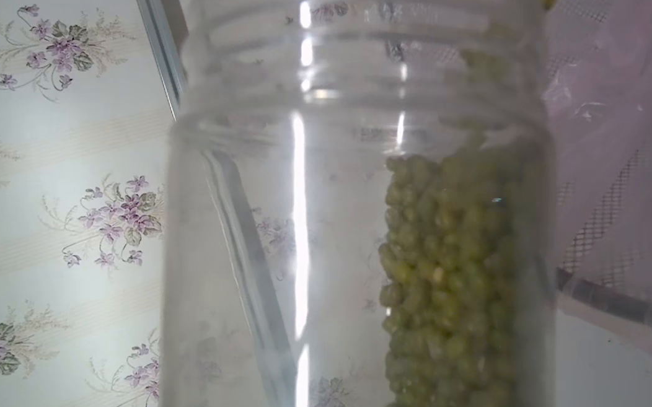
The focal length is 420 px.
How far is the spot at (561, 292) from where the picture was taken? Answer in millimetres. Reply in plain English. The spot at (561, 292) appears at a camera distance of 157 mm.
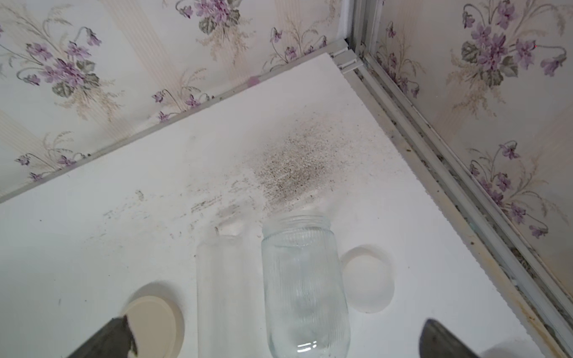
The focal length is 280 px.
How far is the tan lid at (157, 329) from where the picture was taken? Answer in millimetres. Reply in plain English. The tan lid at (157, 329) appears at a camera distance of 319 mm.
